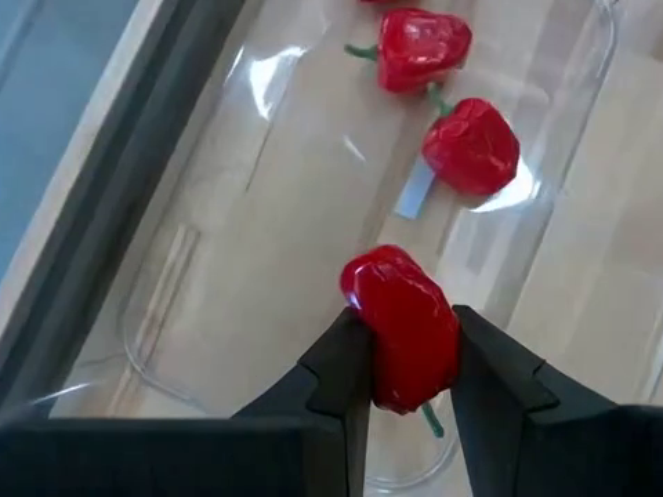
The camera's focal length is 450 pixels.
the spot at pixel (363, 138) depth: 18 centimeters
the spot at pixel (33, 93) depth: 19 centimeters
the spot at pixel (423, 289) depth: 9 centimeters
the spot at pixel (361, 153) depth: 18 centimeters
